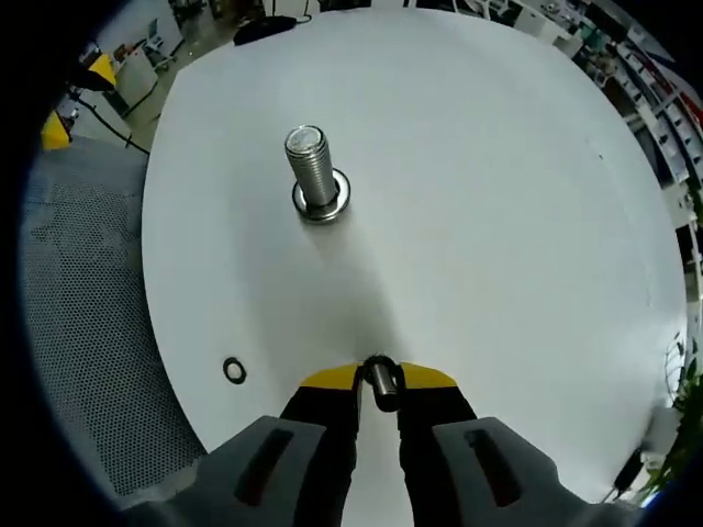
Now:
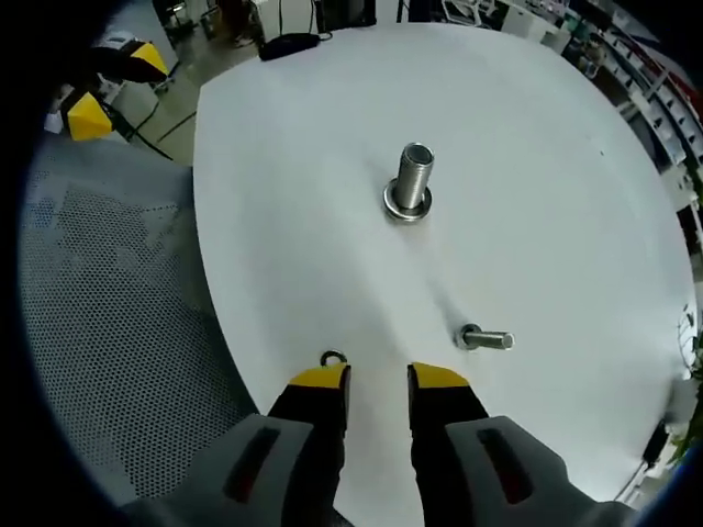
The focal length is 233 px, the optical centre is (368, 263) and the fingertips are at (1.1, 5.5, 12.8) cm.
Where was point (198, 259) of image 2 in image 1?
[139, 254]
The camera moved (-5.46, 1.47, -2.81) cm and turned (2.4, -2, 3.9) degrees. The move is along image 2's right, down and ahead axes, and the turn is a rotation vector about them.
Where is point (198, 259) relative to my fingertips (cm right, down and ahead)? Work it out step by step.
In image 1: (139, 254)
Lens distortion: too large to triangulate
Depth ≈ 18.4 cm
Right of the camera ≈ -16.7 cm
Down from the camera ≈ -0.4 cm
Offset = (right, down, depth) - fingertips = (-16.7, -0.4, 18.4) - (1.1, 5.5, 12.8) = (-17.8, -5.9, 5.6) cm
Between the fingers? no
